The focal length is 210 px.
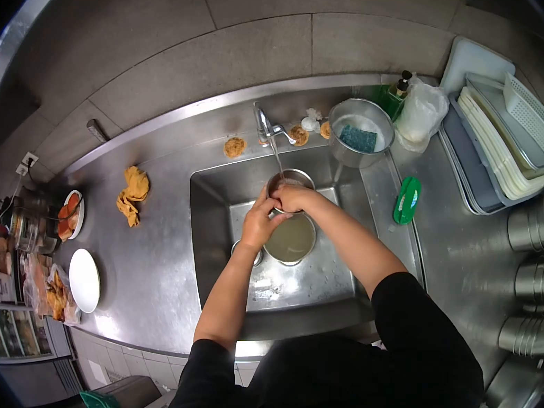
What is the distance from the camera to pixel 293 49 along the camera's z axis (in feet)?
1.327

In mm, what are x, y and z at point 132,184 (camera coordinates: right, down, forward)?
(-480, -67, 613)

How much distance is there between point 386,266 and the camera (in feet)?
1.079

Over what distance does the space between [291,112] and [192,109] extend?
1.004ft

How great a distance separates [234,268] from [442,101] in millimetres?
695

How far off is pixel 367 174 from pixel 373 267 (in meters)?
0.306

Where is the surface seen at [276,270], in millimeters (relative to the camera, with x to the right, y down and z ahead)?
(17, 279, 866)

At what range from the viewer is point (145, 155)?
69.7cm

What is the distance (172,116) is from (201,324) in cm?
52.6

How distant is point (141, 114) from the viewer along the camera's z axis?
19.58 inches

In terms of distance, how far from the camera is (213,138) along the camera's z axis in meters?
0.656

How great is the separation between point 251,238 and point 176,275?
0.281 m

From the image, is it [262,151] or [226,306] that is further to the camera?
[262,151]

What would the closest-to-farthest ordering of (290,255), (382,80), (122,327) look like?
(382,80) → (122,327) → (290,255)

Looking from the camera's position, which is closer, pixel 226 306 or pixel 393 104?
pixel 226 306

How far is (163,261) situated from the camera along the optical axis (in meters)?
0.569

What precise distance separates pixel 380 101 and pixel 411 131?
5.46 inches

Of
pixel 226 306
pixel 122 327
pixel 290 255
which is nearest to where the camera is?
pixel 226 306

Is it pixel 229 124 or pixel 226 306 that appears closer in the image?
pixel 226 306

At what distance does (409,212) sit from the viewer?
1.518 feet

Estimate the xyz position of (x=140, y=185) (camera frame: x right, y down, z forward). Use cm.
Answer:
(-45.0, -6.5, 62.7)

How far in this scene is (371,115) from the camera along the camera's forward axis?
1.741ft

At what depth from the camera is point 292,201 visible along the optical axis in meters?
0.485
